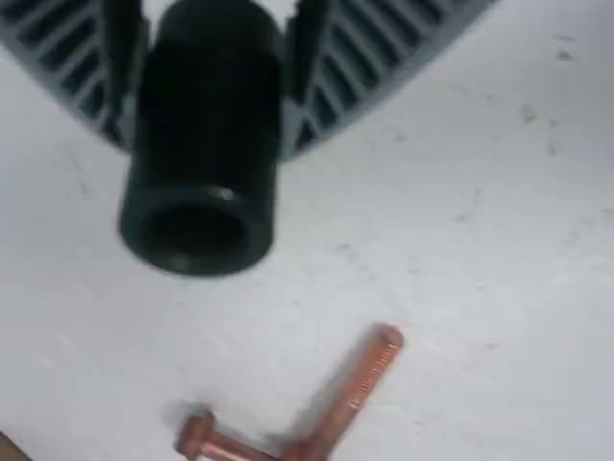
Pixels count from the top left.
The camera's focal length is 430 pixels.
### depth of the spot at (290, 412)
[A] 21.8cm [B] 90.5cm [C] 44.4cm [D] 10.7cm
A

